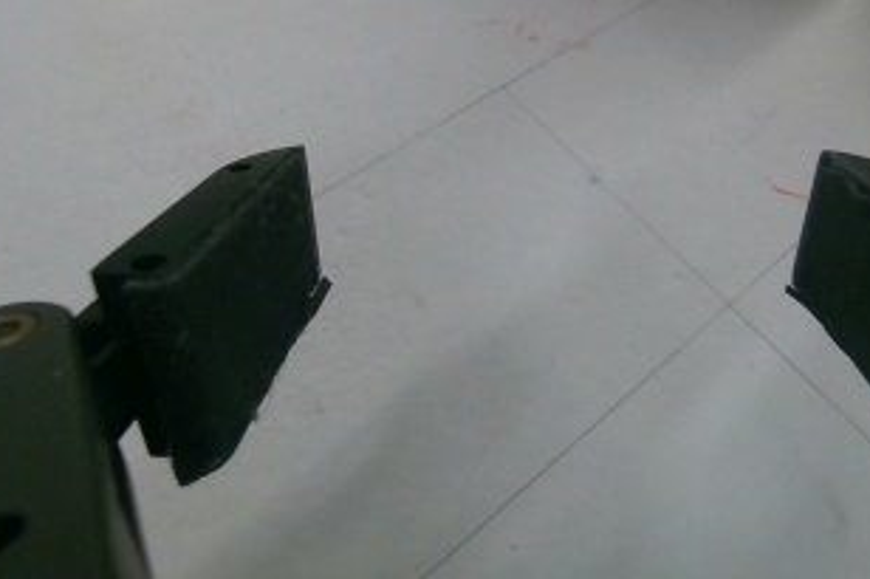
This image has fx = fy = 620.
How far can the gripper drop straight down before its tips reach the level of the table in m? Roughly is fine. I'd estimate 0.05 metres.
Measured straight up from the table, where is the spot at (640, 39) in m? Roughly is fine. It's 0.00 metres up.
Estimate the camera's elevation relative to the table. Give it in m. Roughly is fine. The camera is at 0.14 metres.
